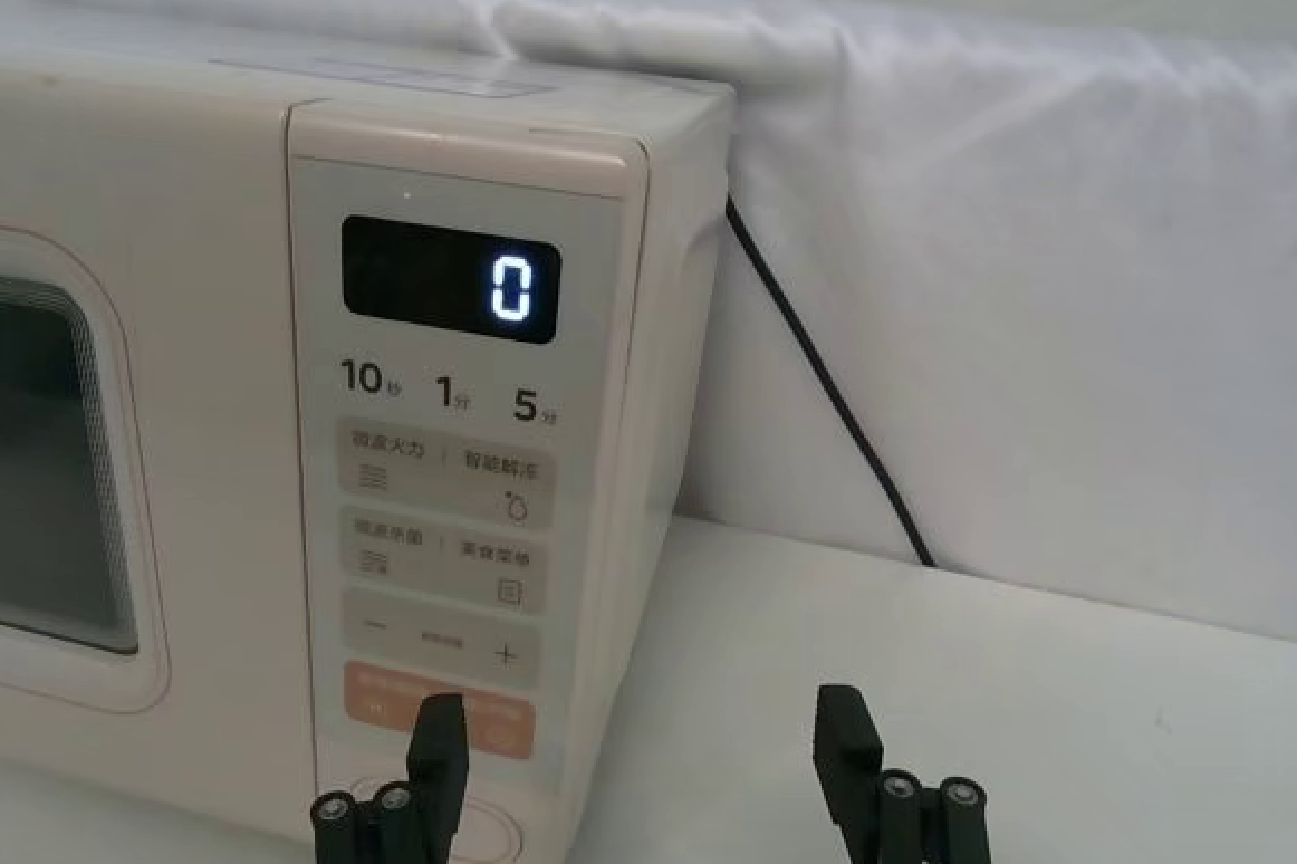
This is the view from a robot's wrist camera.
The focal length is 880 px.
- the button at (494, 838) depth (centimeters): 27.4
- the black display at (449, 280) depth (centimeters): 20.3
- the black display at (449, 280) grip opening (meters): 0.023
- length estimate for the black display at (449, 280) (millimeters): 53
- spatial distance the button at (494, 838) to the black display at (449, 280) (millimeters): 177
